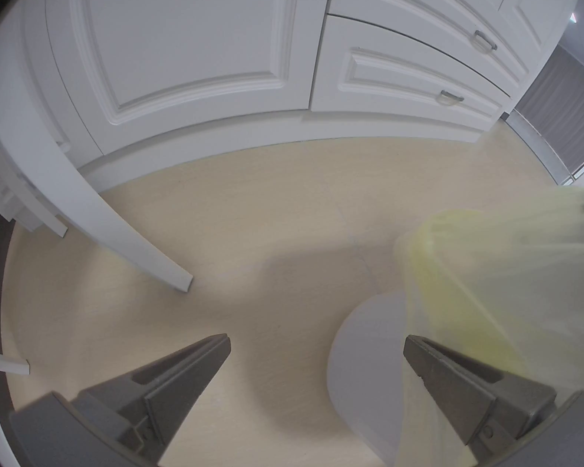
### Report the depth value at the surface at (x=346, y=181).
0.372 metres

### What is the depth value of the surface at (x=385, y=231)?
0.320 metres

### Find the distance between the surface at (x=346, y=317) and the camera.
0.244 metres

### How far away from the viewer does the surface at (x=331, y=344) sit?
0.226 metres

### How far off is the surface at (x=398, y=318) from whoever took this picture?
0.235 metres

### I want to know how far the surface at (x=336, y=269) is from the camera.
0.280 metres

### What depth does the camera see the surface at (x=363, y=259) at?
0.291 metres

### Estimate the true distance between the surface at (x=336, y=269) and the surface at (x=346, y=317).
0.072 metres

